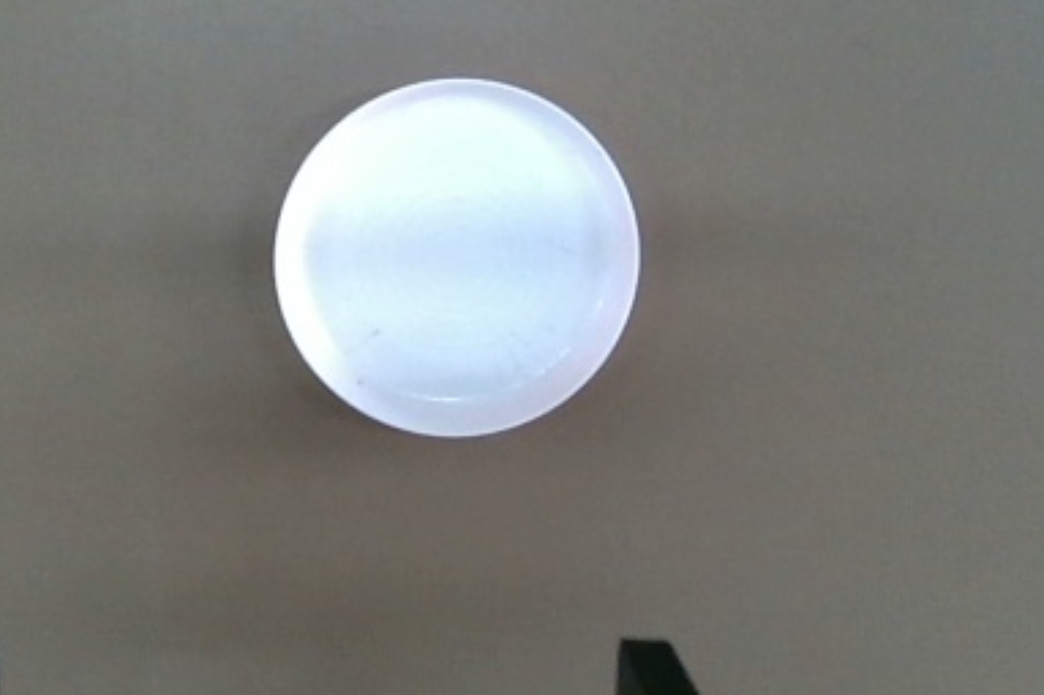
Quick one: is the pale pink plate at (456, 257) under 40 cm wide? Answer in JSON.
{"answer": true}

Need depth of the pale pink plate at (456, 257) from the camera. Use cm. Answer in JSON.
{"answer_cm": 54.6}

